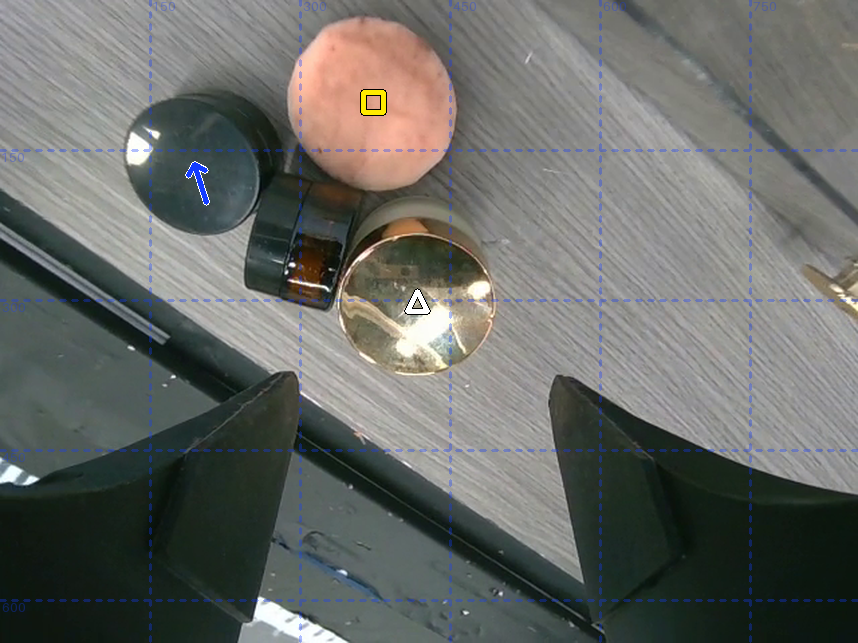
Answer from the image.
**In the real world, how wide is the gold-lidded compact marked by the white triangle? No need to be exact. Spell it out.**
Five centimetres

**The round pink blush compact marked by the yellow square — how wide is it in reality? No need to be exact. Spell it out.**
Six centimetres

